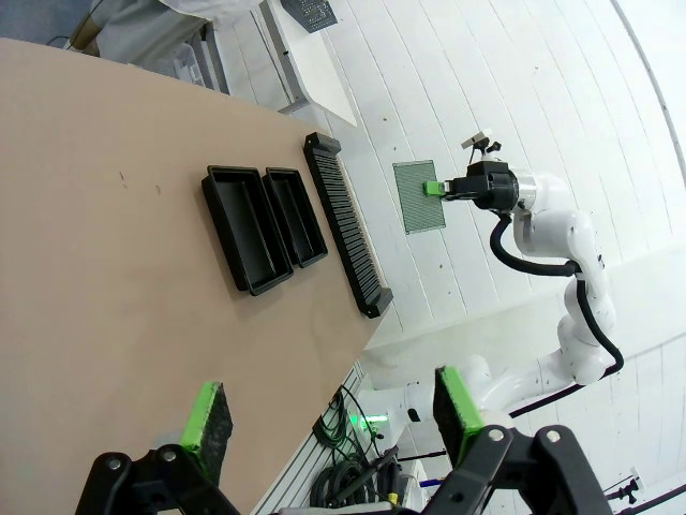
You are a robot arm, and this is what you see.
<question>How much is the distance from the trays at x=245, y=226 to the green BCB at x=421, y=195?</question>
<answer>The distance of the trays at x=245, y=226 from the green BCB at x=421, y=195 is about 0.3 m.</answer>
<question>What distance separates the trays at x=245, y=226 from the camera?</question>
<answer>The distance between the camera and the trays at x=245, y=226 comes out to 0.6 m.</answer>
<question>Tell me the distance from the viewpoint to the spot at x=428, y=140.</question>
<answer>The distance between the lens and the spot at x=428, y=140 is 2.0 m.</answer>
